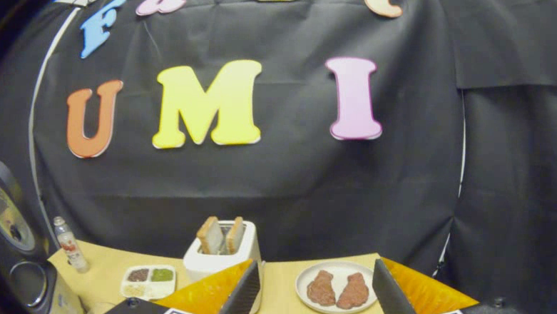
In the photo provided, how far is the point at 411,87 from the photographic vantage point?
680 mm

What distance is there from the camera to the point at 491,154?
52.1 cm

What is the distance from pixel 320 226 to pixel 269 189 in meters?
0.212

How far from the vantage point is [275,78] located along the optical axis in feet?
2.303

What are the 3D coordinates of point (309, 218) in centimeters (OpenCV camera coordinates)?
(9.4, 21.7, 69.5)

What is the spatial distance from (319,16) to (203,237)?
2.814 feet

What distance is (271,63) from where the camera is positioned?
2.307 ft

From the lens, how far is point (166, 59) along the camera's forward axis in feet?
2.238

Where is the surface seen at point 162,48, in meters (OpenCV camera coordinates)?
(-0.440, -0.454, 0.677)

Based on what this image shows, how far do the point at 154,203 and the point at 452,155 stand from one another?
1.059 m

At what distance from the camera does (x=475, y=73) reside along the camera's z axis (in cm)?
55.6

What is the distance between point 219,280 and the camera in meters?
0.106

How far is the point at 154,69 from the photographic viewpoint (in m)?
0.679

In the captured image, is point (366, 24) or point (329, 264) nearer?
point (329, 264)

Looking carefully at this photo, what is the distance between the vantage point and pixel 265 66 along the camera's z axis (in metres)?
0.703

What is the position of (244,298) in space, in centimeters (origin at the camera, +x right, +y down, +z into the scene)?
(-2.2, 8.4, 10.0)

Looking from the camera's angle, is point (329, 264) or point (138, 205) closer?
point (329, 264)

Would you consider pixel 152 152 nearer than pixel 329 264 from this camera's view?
No

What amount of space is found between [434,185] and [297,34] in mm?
775

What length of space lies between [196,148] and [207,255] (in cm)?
41.3

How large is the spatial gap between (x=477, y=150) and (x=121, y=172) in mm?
1253
